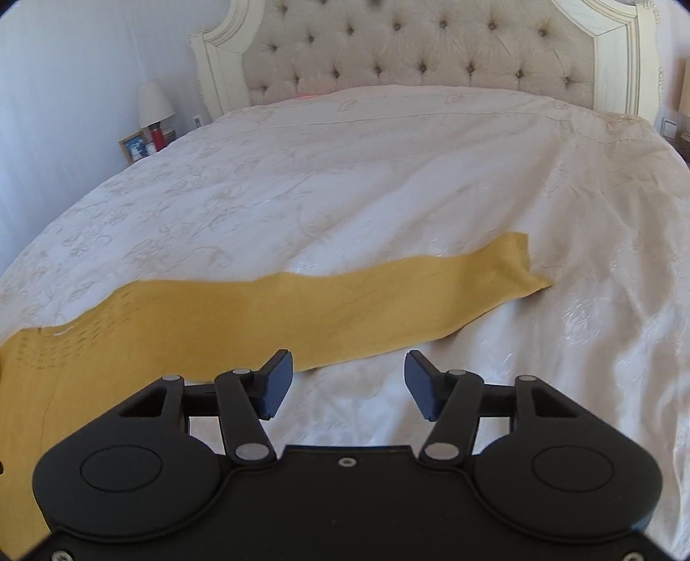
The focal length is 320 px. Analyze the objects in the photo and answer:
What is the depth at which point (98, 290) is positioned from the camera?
384mm

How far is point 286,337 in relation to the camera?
11.53 inches

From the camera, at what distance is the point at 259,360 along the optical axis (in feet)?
0.91

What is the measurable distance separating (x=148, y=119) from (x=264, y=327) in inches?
61.69

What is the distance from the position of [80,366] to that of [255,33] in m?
1.25

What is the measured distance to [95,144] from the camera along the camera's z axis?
3.835ft

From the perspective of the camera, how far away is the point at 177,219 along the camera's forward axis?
47.9 cm

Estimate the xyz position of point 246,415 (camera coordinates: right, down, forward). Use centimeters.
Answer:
(-2.5, 3.2, 7.0)

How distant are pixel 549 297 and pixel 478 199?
193 mm

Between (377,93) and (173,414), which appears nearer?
(173,414)

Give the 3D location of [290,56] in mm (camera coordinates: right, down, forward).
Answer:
(-219, -835, 956)

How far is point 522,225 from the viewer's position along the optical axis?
331 mm

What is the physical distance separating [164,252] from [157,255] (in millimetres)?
14

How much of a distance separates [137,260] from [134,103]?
158.5 centimetres

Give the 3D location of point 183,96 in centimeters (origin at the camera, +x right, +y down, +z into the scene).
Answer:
(-87.2, -98.7, 131.9)

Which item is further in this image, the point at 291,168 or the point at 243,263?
the point at 291,168

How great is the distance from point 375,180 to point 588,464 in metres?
0.45

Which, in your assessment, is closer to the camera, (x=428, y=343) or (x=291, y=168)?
(x=428, y=343)

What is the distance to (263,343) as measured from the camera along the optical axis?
0.956 feet

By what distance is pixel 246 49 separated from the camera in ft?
3.26

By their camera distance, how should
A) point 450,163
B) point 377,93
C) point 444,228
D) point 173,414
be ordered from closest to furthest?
point 173,414, point 444,228, point 450,163, point 377,93

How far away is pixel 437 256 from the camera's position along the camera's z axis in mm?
341

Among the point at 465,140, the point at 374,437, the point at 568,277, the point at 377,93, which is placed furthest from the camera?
the point at 377,93
